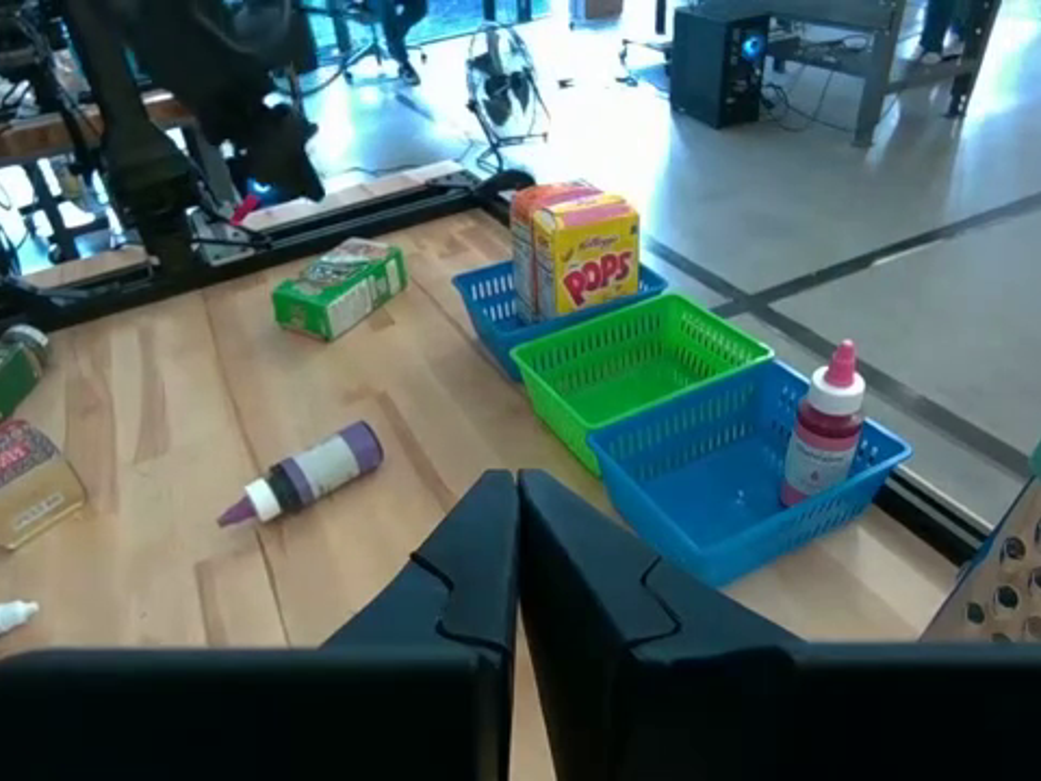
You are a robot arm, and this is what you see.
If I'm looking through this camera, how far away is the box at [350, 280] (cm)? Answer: 67.2 cm
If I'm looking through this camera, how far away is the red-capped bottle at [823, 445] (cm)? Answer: 39.7 cm
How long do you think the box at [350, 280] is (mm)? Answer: 138 mm
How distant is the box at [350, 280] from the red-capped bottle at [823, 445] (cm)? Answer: 43.5 cm
